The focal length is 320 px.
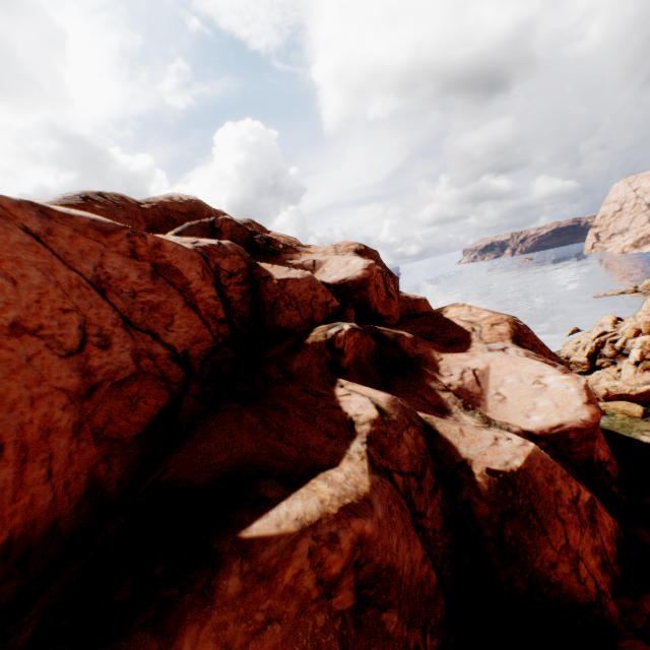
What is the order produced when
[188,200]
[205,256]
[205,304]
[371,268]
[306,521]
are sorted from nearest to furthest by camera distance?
[306,521], [205,304], [205,256], [371,268], [188,200]

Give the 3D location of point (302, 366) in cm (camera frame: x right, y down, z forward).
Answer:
(-120, 216, 1705)

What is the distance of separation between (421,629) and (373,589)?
3.10 m

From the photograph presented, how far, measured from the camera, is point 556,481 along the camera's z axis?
1290 centimetres

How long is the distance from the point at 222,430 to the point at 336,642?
6945 mm

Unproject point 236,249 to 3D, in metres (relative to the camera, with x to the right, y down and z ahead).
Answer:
(-6.20, -5.28, 22.67)

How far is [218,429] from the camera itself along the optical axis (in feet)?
38.9

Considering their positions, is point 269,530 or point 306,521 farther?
point 306,521

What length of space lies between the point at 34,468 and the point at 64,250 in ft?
28.4

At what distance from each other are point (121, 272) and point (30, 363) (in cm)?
633

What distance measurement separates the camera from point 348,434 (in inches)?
473

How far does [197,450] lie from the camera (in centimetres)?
1071

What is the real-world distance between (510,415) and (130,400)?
17516 mm

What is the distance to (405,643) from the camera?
8.48 m

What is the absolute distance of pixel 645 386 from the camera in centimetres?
3291

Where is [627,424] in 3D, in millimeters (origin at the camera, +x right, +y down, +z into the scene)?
(27498, 9012, 29578)

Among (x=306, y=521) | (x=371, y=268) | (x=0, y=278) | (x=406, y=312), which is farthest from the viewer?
(x=406, y=312)

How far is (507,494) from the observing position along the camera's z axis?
1210cm

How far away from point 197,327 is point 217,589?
13810 mm

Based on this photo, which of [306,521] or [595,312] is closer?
[306,521]

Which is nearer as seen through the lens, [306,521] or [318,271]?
[306,521]

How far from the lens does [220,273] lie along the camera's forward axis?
2030cm

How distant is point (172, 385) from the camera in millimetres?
15359
